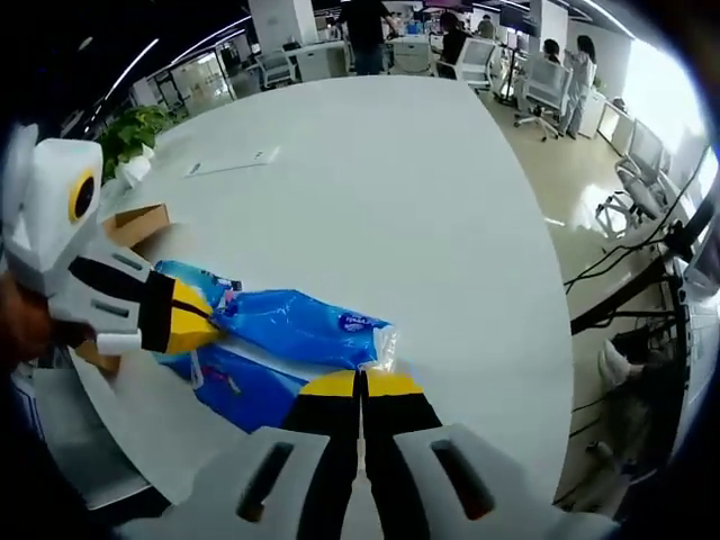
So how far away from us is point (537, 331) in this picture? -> 17.8 centimeters.
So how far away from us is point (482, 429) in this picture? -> 14.3 centimeters.
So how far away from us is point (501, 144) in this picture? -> 34.7 centimeters.
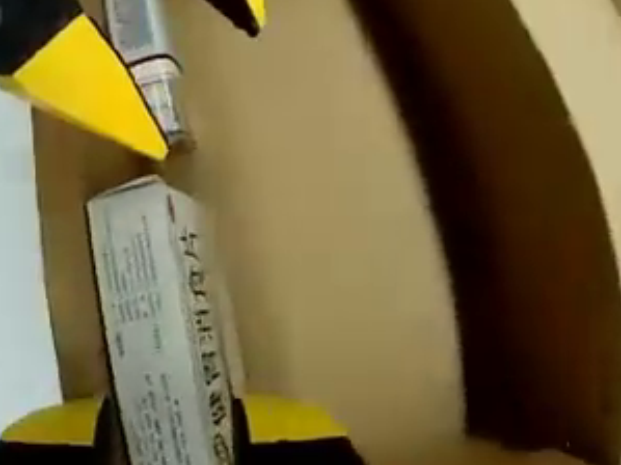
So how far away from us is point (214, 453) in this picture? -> 12.1 centimeters.
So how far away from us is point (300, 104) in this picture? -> 19.6 centimeters.
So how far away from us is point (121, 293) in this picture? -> 12.6 centimeters.
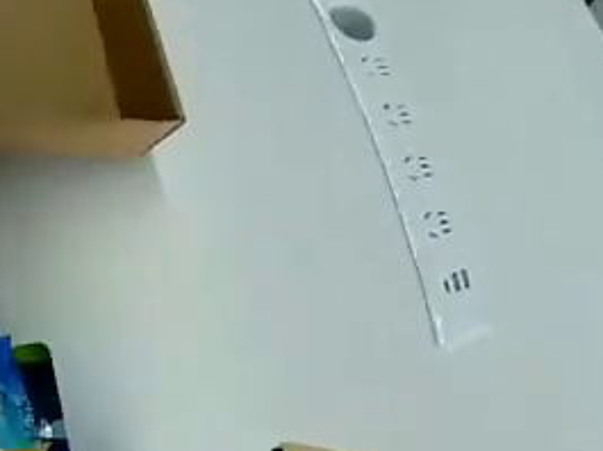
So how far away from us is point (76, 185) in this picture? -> 23.8 centimeters.
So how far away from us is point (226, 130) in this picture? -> 28.8 centimeters.
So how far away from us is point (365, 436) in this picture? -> 26.5 centimeters.
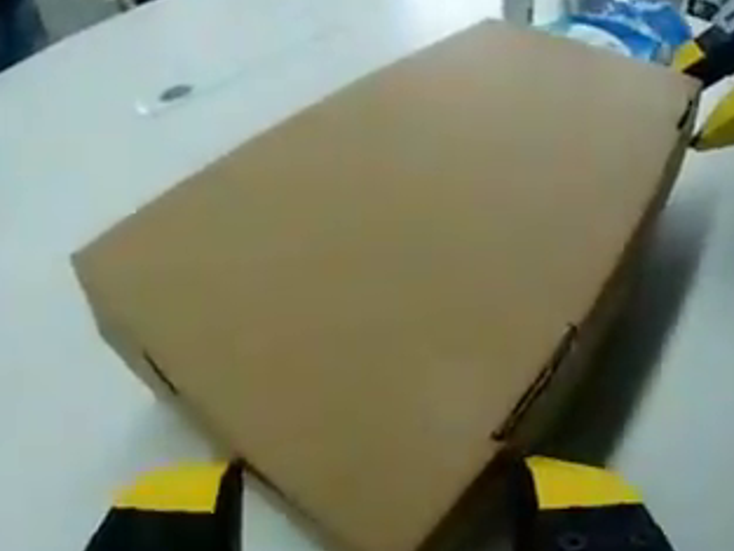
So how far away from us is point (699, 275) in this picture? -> 24.4 centimeters.
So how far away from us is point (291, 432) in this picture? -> 10.8 centimeters.
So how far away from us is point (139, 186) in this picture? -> 35.7 centimeters.
